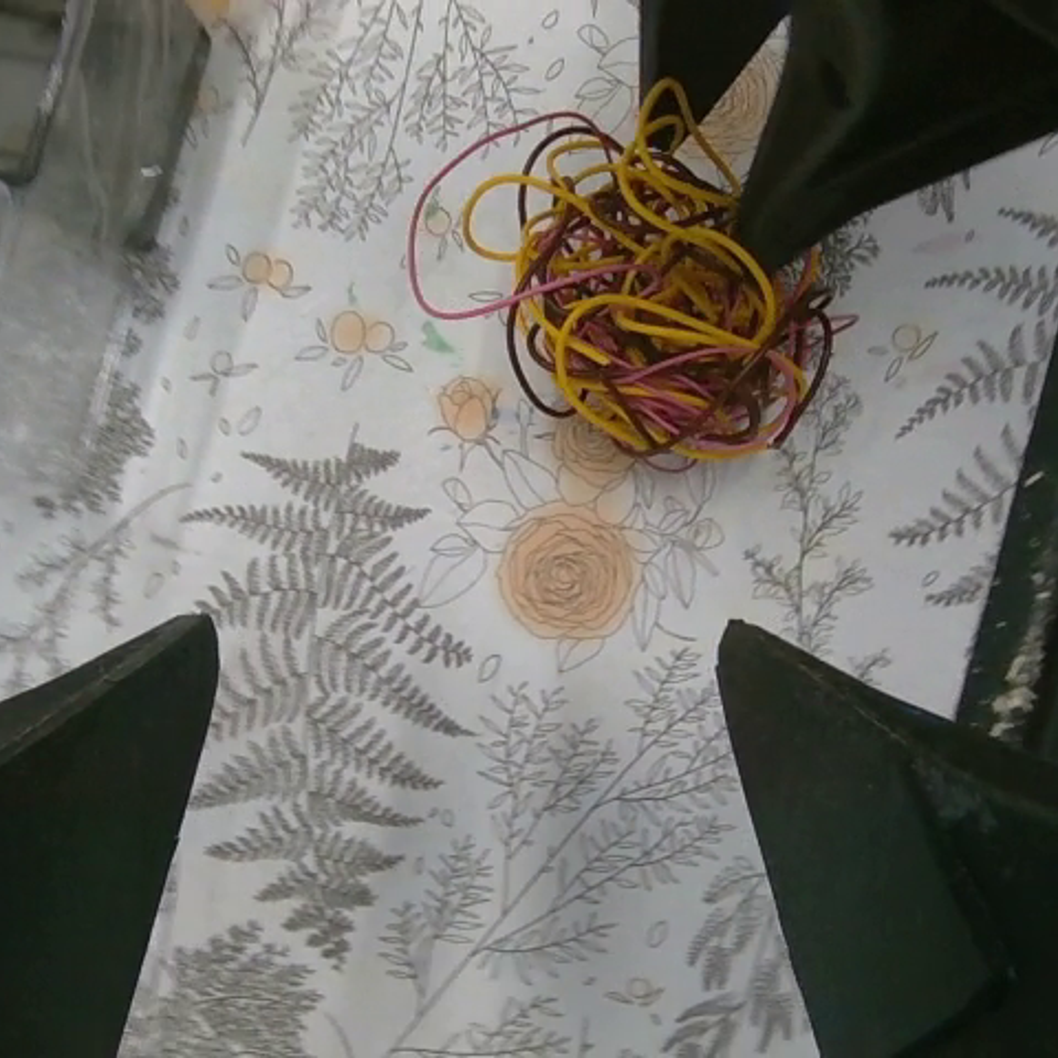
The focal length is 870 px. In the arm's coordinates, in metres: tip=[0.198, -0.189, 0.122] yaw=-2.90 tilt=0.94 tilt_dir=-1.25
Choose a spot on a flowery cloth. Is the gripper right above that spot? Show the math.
Flowery cloth: at (472, 836)
Where the gripper would land: (516, 617)
Error right in the image ≈ -0.013 m
Error up in the image ≈ -0.065 m
Image right, in the arm's axes = (cos(yaw), sin(yaw)) = (cos(-2.90), sin(-2.90)) = (-0.971, -0.239)
Image up, in the arm's axes = (-sin(yaw), cos(yaw)) = (0.239, -0.971)
Move = error right × image right + error up × image up = -0.013 × (-0.971, -0.239) + (-0.065) × (0.239, -0.971) = (-0.003, 0.066) m
Goal = tip + move = (0.198, -0.189) + (-0.003, 0.066) = (0.195, -0.123) m
Distance to move = √((-0.003)² + 0.066²) = 0.066 m
Lined up (within 0.02 m)? 0.066 ≥ 0.02, so no
